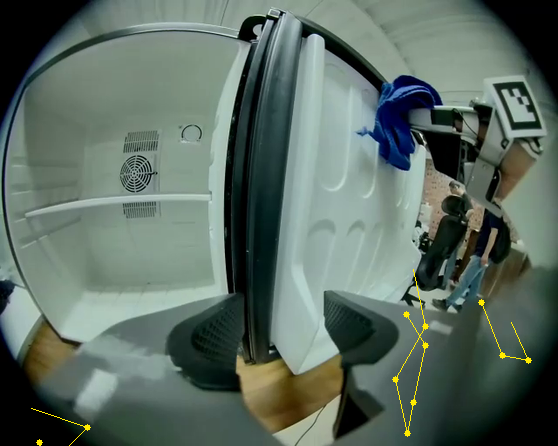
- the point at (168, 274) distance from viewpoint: 274 millimetres
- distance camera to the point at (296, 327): 113 millimetres
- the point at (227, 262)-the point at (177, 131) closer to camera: the point at (227, 262)
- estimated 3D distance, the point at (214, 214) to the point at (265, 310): 112 millimetres
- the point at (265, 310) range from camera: 122 millimetres
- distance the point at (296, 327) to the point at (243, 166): 153 millimetres
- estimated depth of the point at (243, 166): 86 millimetres
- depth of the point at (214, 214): 124 millimetres
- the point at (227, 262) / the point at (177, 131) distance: 309 millimetres
